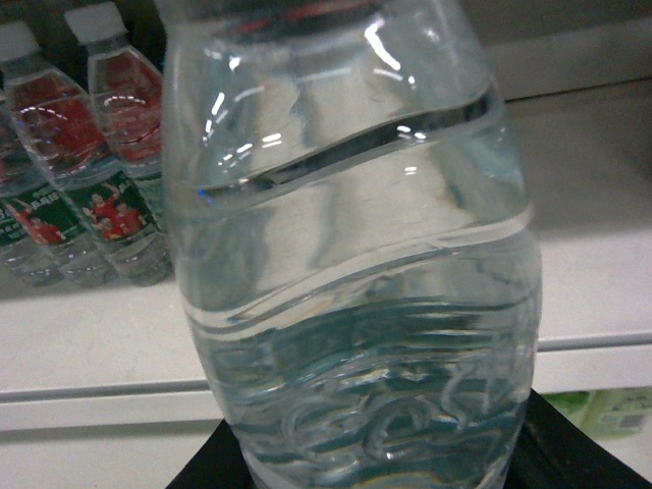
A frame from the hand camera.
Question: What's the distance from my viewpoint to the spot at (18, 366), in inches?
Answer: The spot at (18, 366) sits about 13.6 inches away.

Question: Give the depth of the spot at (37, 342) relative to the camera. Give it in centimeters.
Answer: Somewhere near 36.3 centimeters.

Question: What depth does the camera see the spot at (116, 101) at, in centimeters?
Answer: Roughly 28.1 centimeters.

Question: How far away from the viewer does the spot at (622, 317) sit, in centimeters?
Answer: I'd say 27.0 centimeters.

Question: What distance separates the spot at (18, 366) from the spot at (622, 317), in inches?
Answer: About 18.7 inches.

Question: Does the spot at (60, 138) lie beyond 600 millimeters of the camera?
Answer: No.

